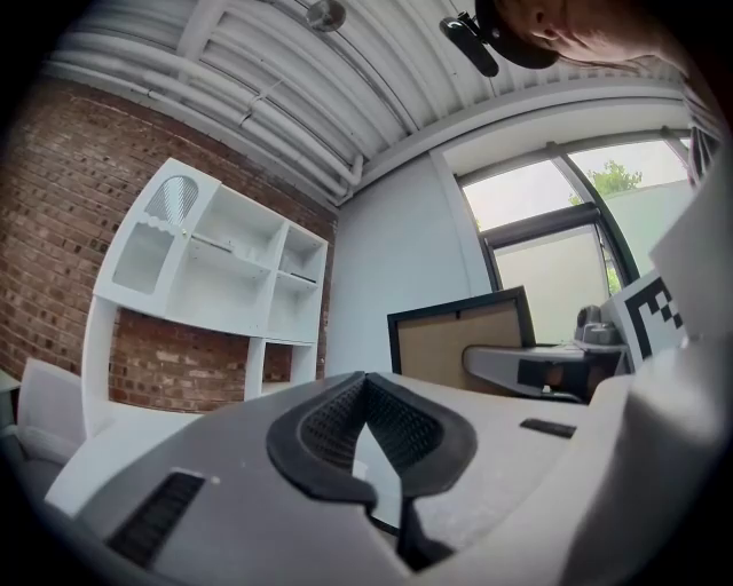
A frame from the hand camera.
Q: what is distance of the point at (305, 343) to the camera
No need to be exact. Write numbers in words.
A: Eighty-four centimetres.
Q: What's the camera's distance to the point at (424, 175)? No need to be exact. Write numbers in words.
A: One hundred sixteen centimetres.
Q: So how far is the point at (424, 175) from the point at (237, 319)? No need to be exact. Write numbers in words.
A: One hundred fifty-nine centimetres.
